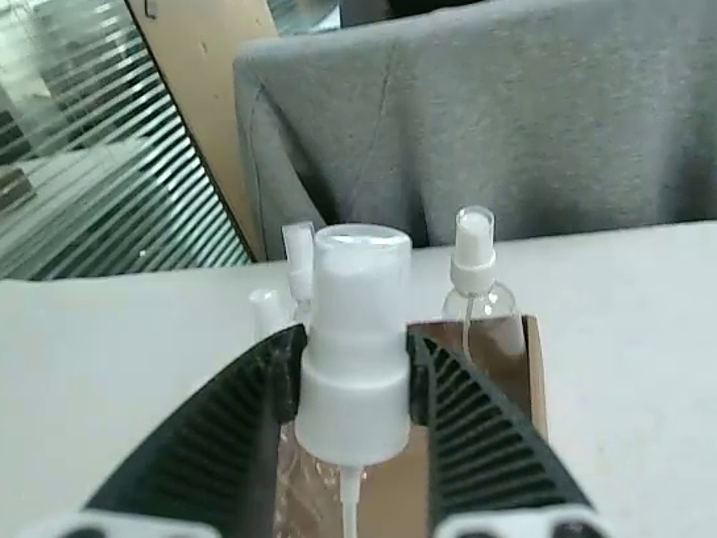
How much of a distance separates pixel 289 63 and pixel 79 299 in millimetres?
366

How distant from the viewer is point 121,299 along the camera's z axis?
0.656 m

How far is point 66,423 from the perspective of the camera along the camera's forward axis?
0.503 m

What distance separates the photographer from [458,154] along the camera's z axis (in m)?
0.519

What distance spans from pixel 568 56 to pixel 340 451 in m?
0.424

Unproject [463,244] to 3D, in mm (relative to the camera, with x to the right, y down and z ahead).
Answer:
(52, -12, 295)

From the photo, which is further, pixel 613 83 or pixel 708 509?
pixel 613 83

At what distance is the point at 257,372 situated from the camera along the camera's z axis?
0.378 feet

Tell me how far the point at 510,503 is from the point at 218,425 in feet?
0.157

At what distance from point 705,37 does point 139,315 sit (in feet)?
1.864

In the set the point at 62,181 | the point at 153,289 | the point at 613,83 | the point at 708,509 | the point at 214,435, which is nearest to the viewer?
the point at 214,435

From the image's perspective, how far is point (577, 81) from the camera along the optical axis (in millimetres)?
472

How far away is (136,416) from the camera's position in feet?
1.590

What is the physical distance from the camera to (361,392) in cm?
12.5

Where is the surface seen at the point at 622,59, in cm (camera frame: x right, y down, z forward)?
(20.6, -16.3, 45.8)

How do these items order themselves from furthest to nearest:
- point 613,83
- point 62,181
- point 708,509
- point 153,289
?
point 62,181 → point 153,289 → point 613,83 → point 708,509

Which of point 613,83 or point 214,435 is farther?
point 613,83

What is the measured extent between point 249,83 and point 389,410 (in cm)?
47.4

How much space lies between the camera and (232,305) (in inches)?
23.03

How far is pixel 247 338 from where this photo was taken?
530mm

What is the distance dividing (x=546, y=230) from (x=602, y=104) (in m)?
0.126

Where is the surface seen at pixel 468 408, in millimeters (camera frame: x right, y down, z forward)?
(19, 24, 104)

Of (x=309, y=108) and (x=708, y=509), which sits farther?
(x=309, y=108)
